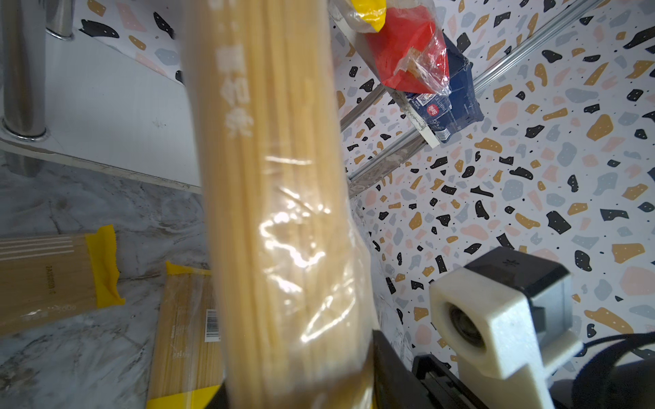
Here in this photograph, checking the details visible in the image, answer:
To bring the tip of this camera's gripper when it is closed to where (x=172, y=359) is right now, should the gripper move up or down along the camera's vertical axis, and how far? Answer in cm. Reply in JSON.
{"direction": "down", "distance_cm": 10.4}

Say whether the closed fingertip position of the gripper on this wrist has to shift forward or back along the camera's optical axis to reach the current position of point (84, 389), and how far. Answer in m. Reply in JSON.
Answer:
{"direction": "forward", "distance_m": 0.129}

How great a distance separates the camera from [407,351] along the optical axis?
69.2 cm

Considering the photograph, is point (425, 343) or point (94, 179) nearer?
point (94, 179)

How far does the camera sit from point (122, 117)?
0.993 feet

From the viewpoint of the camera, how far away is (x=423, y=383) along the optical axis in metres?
0.139

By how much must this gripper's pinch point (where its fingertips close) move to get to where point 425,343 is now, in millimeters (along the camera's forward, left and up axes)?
(652, -334, -339)

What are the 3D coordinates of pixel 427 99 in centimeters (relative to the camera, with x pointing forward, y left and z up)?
(24.8, -11.3, 11.7)

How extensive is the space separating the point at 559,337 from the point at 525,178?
0.746 metres

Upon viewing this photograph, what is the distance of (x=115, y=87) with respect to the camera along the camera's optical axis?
12.30 inches

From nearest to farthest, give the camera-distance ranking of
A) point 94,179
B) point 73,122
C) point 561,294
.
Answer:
point 561,294 < point 73,122 < point 94,179

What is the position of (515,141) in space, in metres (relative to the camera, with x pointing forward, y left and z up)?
(0.672, -0.562, 0.202)

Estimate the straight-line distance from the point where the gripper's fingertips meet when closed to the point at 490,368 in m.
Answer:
0.070

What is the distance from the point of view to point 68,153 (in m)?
0.242

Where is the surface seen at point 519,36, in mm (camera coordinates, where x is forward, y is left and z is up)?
(631, -536, 460)

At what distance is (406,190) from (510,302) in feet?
2.741

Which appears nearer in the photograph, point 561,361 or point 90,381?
point 561,361

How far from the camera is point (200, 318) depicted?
30.3 cm

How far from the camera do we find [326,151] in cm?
6.0

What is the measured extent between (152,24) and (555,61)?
38.24 inches

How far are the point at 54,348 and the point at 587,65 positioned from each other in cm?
111.9

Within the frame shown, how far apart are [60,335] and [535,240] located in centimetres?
92.5

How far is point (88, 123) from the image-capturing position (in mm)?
269

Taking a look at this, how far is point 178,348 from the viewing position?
272 mm

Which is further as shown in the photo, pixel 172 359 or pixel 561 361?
pixel 172 359

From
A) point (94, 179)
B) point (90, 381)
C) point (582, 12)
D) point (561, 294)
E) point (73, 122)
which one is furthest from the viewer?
point (582, 12)

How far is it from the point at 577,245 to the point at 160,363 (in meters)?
0.882
